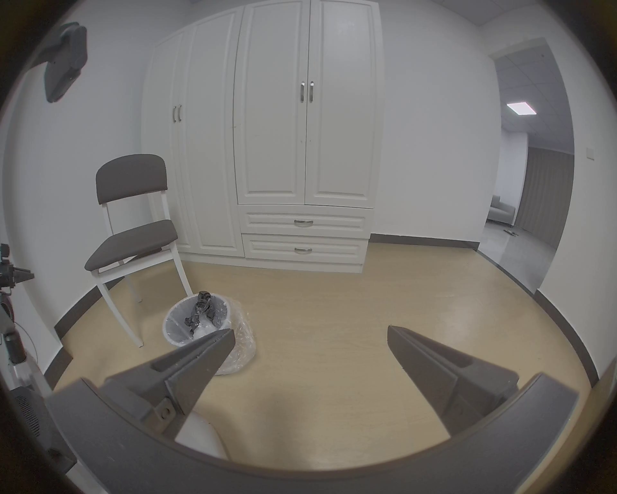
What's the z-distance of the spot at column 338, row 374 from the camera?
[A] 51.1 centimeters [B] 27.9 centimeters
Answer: [A]
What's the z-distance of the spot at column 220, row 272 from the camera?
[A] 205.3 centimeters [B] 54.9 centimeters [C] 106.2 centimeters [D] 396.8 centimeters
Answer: [C]
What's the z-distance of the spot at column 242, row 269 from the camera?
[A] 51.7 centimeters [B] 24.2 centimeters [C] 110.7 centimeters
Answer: [C]
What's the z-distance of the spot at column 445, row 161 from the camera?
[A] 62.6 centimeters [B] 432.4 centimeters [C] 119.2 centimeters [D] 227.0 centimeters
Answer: [C]
